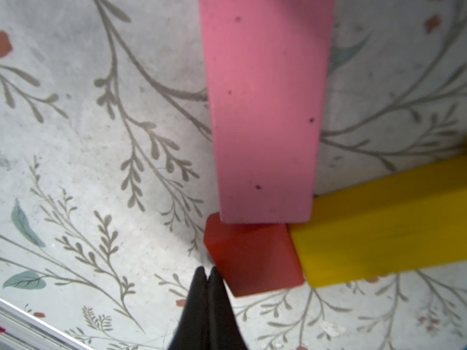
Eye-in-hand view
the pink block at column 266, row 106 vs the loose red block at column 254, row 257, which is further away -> the loose red block
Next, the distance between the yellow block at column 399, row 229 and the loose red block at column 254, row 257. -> around 4.5 cm
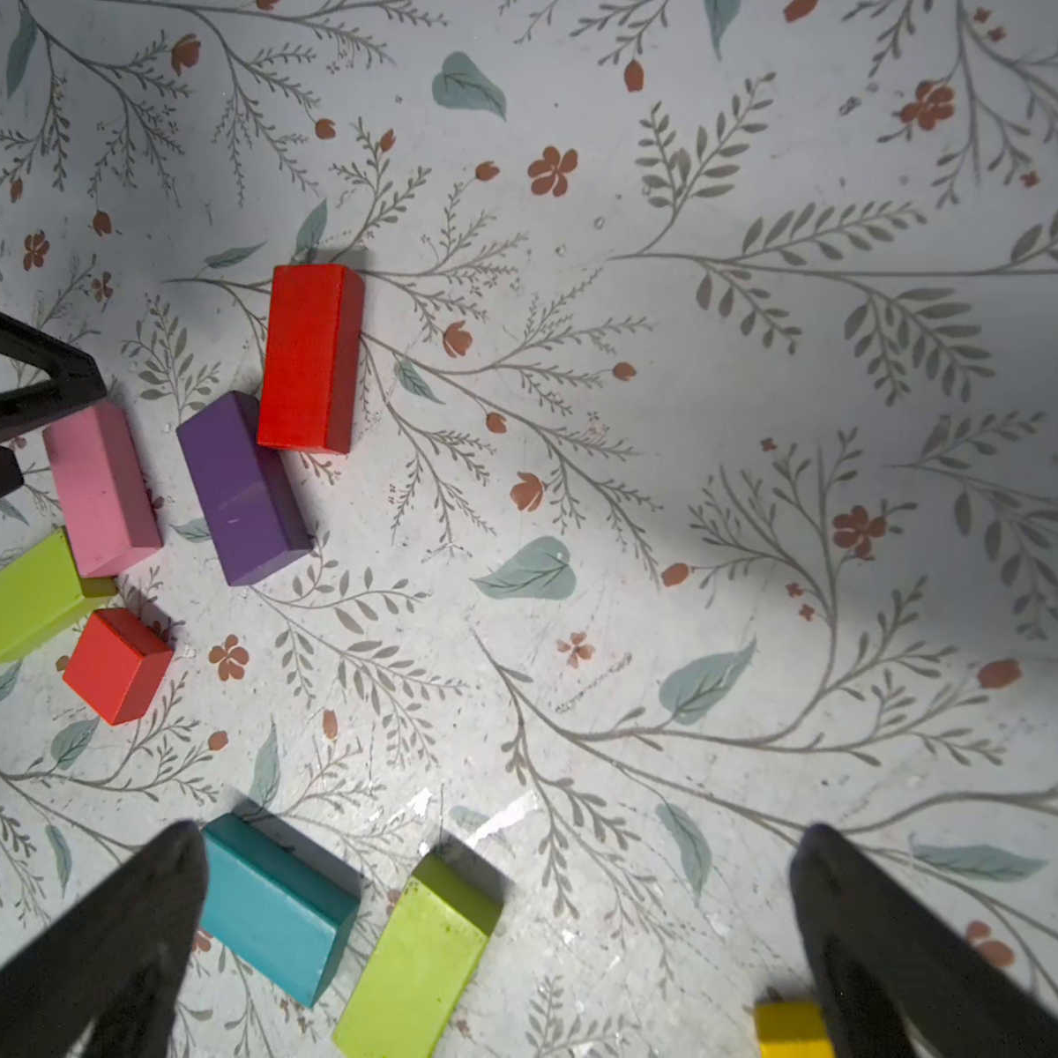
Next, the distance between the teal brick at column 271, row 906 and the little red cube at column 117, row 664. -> around 10.0 cm
